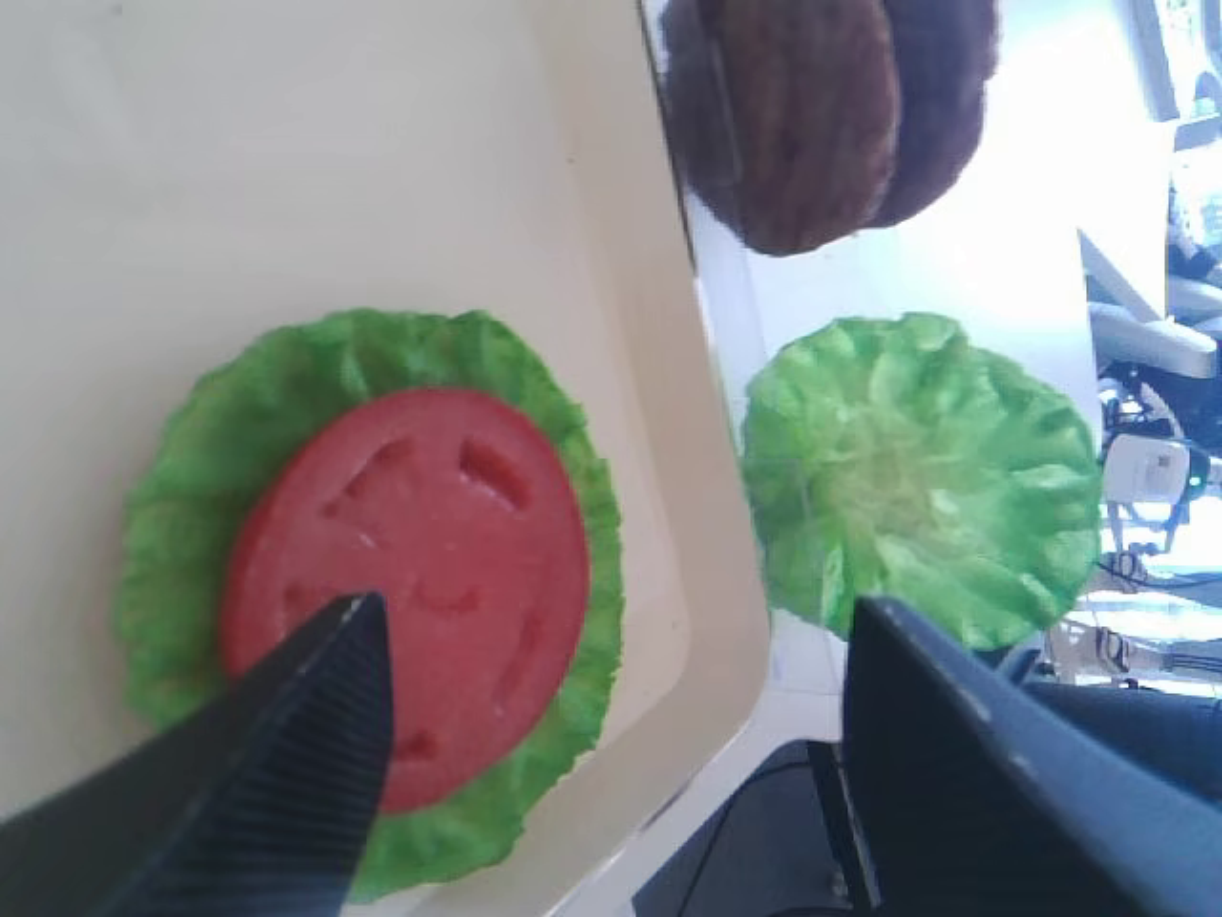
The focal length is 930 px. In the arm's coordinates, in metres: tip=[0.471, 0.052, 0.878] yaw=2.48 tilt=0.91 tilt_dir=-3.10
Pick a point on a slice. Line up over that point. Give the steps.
Slice: at (430, 497)
Spot straight below the gripper: (268, 611)
Gap right in the image ~ 0.017 m
Gap up in the image ~ 0.022 m
Image right, in the arm's axes = (cos(yaw), sin(yaw)) = (cos(2.48), sin(2.48)) = (-0.789, 0.614)
Image up, in the arm's axes = (-sin(yaw), cos(yaw)) = (-0.614, -0.789)
Move = gap right * image right + gap up * image up = 0.017 * (-0.789, 0.614) + 0.022 * (-0.614, -0.789) = (-0.027, -0.007) m
Goal = tip + move = (0.471, 0.052) + (-0.027, -0.007) = (0.444, 0.045) m
Distance to move = sqrt((-0.027)**2 + (-0.007)**2) = 0.028 m
Lined up already (within 0.02 m)? 0.028 >= 0.02, so no
